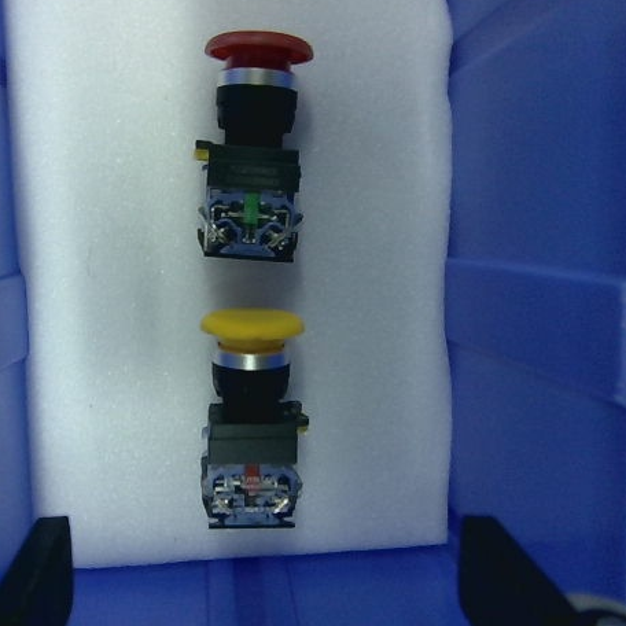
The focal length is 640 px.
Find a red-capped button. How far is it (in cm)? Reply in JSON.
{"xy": [265, 50], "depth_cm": 21.4}
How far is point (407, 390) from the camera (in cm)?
25.8
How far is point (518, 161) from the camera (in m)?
0.198
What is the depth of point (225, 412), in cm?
23.5
